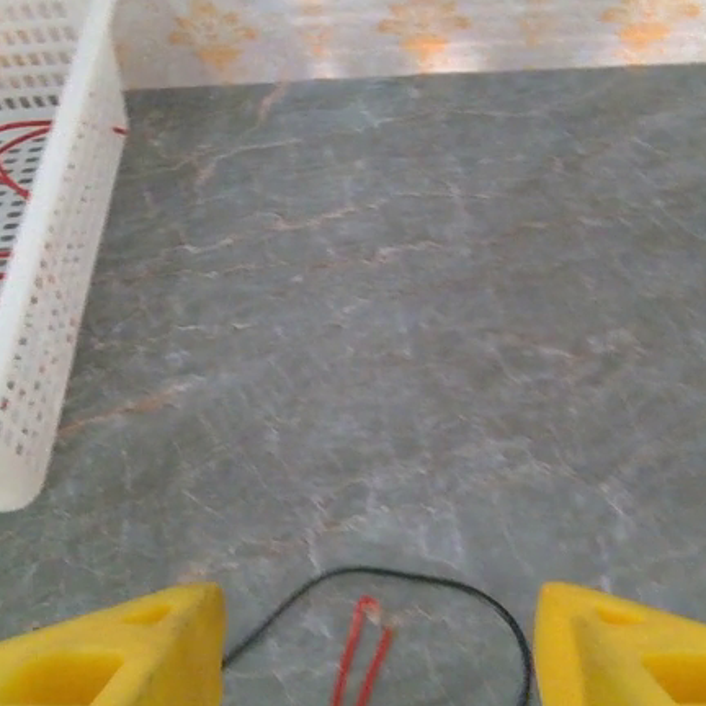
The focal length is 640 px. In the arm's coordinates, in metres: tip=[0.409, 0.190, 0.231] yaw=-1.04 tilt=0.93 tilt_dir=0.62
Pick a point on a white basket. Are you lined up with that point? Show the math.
White basket: at (0, 366)
Going straight down, the gripper lands at: (437, 672)
Gap right in the image ≈ -0.162 m
Gap up in the image ≈ 0.104 m
Image right, in the arm's axes = (cos(yaw), sin(yaw)) = (cos(-1.04), sin(-1.04)) = (0.506, -0.862)
Image up, in the arm's axes = (-sin(yaw), cos(yaw)) = (0.862, 0.506)
Move = gap right · image right + gap up · image up = -0.162 · (0.506, -0.862) + 0.104 · (0.862, 0.506) = (0.008, 0.192) m
Target = tip + move = (0.409, 0.190) + (0.008, 0.192) = (0.417, 0.382) m
Distance to move = √(0.008² + 0.192²) = 0.192 m
Lined up (within 0.02 m)? 0.192 ≥ 0.02, so no
